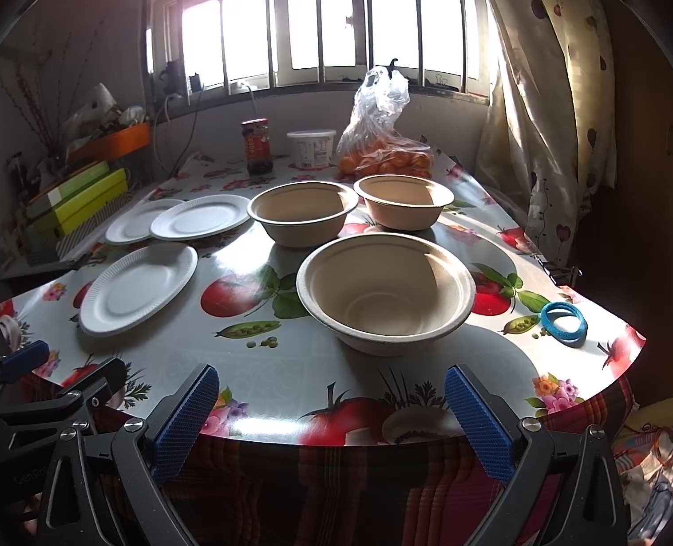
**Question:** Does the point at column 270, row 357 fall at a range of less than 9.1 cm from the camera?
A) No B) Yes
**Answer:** A

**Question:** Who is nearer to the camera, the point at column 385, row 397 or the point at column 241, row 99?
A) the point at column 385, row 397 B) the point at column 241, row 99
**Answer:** A

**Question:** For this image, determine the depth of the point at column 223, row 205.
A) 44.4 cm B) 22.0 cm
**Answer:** A

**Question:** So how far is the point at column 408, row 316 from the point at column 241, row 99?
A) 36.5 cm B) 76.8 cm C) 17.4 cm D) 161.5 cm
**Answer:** B

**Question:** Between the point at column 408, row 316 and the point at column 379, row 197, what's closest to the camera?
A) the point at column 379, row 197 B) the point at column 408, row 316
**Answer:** B

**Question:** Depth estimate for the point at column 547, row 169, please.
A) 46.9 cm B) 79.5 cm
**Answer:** A

